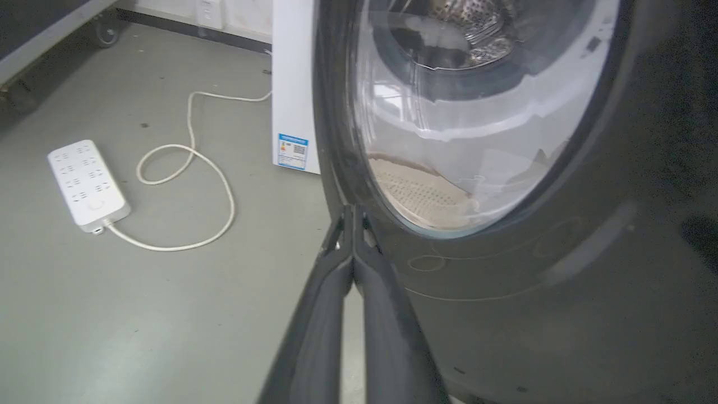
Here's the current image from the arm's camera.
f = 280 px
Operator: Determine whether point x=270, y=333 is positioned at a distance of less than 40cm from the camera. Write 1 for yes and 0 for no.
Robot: 0
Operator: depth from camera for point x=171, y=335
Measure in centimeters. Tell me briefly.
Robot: In camera coordinates, point x=171, y=335 has a depth of 48.2cm.
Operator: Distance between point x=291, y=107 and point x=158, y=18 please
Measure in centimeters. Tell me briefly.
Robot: The real-world distance between point x=291, y=107 and point x=158, y=18 is approximately 86.5cm.
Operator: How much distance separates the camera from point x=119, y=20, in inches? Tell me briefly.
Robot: Relative to the camera, point x=119, y=20 sits at a depth of 38.1in.
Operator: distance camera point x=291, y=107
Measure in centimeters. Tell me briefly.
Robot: Seen from the camera, point x=291, y=107 lies at a depth of 55.2cm.
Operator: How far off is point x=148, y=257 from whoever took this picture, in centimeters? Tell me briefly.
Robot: Point x=148, y=257 lies at roughly 54.6cm from the camera.
